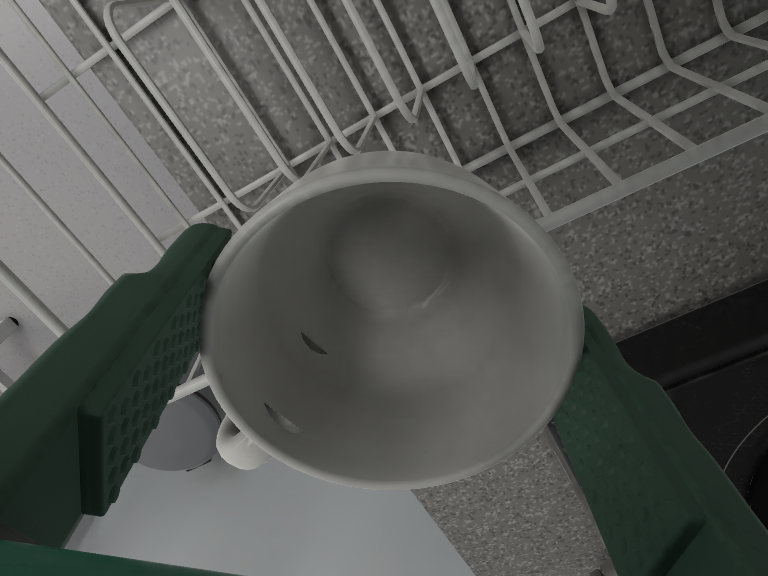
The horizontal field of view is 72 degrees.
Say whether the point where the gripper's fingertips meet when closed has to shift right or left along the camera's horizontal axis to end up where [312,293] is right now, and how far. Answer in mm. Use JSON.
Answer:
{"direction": "left", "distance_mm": 25}

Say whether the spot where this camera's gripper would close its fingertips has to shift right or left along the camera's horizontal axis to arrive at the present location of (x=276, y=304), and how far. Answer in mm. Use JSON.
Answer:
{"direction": "left", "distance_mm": 34}

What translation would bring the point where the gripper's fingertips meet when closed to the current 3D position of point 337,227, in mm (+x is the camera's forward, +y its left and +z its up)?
(19, 16, 21)

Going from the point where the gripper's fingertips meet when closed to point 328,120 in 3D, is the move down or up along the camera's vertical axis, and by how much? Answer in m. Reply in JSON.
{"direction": "up", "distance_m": 0.075}

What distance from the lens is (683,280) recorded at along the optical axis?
364 mm

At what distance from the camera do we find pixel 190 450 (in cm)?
115.1

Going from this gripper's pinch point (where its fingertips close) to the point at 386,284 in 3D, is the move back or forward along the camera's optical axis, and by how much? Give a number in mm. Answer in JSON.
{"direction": "forward", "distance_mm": 29}

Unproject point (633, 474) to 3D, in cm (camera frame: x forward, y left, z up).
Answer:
(9.7, -4.6, -3.4)

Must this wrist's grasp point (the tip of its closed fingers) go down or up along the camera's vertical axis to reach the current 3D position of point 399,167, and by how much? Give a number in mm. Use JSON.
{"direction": "up", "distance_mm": 25}

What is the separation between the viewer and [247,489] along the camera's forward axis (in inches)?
45.97

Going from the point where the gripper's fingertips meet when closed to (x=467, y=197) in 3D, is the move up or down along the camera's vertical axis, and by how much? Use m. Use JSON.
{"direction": "up", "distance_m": 0.027}

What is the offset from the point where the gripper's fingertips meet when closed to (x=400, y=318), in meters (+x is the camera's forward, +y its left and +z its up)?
(0.033, -0.004, -0.008)

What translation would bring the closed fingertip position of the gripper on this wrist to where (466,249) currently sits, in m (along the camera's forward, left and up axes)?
(0.018, -0.024, 0.014)

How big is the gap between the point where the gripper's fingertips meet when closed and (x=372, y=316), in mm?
34

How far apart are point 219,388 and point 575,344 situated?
8.3 cm

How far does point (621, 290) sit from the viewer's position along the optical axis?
1.206ft

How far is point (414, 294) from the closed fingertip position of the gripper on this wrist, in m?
0.031

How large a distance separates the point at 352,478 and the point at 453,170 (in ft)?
0.276

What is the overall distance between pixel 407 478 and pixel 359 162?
0.084 m

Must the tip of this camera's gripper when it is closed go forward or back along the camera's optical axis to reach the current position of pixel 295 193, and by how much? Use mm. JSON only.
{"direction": "back", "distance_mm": 43}
